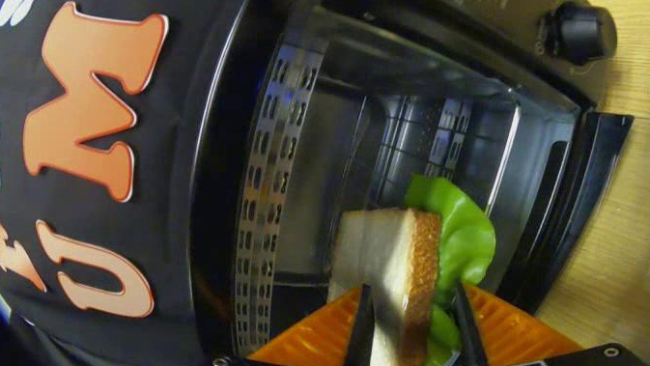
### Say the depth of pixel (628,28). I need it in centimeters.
11.3 cm

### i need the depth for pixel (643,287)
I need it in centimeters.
10.0 cm

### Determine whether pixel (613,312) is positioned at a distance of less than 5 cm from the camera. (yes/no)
no

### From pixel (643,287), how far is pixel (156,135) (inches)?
24.2 in

